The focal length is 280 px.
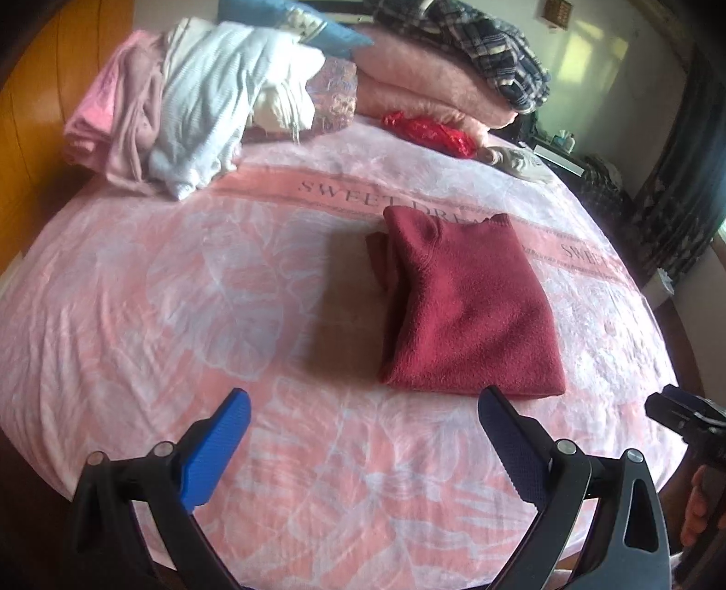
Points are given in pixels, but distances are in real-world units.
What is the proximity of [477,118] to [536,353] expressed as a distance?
32.44 inches

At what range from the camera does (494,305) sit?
30.7cm

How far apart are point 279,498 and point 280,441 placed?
5.7cm

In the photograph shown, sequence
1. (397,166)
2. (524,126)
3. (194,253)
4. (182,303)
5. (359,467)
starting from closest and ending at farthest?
(359,467) → (182,303) → (194,253) → (397,166) → (524,126)

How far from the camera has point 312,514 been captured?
0.639 ft

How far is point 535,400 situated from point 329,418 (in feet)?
0.832

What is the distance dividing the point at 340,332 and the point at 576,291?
0.464 meters

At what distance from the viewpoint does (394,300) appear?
297 mm

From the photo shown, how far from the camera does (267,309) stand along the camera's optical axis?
32.1cm

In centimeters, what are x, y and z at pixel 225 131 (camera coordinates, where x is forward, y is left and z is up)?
(41.6, 25.3, 30.6)

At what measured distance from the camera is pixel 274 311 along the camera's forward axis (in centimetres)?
32.2

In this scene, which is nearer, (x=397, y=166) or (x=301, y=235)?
(x=301, y=235)

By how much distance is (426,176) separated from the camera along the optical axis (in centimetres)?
60.2

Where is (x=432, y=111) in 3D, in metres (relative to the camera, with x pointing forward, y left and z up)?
(0.762, -0.224, 0.598)

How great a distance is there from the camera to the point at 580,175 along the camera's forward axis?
4.456 ft

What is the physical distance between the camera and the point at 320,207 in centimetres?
46.0

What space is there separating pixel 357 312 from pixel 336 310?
0.080 feet

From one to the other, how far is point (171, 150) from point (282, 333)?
465 millimetres

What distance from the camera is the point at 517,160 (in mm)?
712

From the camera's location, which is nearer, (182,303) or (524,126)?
(182,303)

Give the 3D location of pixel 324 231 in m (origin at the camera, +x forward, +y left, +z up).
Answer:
(0.420, 0.059, 0.096)

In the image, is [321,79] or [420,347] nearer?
[420,347]

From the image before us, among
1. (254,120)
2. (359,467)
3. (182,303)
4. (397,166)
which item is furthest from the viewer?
(397,166)
